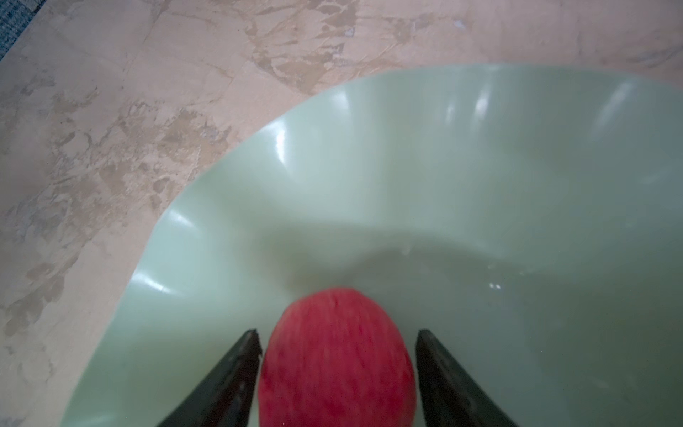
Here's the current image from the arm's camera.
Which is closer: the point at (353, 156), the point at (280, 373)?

The point at (280, 373), it seems.

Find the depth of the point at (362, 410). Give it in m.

That's 0.067 meters.

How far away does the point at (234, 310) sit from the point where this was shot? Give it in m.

Estimated at 0.112 meters.

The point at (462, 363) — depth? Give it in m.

Approximately 0.107 meters.

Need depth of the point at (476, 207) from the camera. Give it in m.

0.101 meters.

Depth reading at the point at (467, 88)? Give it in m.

Roughly 0.082 meters from the viewpoint.

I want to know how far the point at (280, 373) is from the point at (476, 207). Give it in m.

Somewhere around 0.094 meters.

